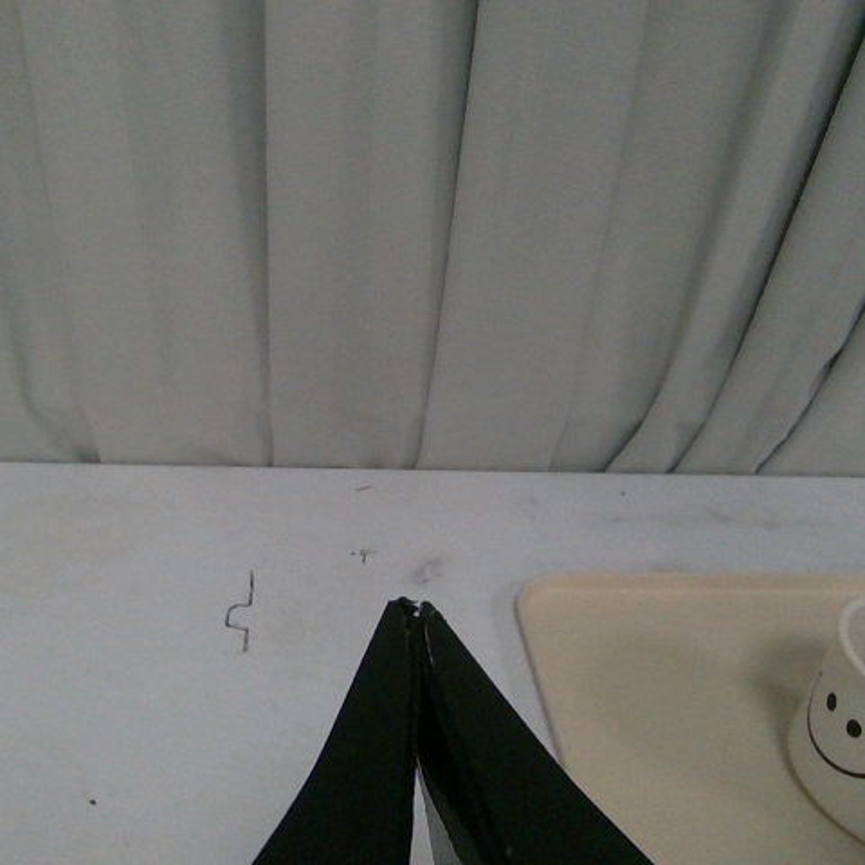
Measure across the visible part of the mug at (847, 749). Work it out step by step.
Actual size: about 10.2 cm
Edges: (847, 604), (847, 829)
Size in pixels = 829 - 604 = 225 px
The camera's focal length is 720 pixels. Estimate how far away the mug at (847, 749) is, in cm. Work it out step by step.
Distance = focal length * actual size / size in pixels = 720 * 10.2 / 225 = 32.6 cm
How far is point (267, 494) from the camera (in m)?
0.570
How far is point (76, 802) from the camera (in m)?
0.340
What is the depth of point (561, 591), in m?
0.476
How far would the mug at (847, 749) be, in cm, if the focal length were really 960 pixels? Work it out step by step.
Distance = focal length * actual size / size in pixels = 960 * 10.2 / 225 = 43.5 cm
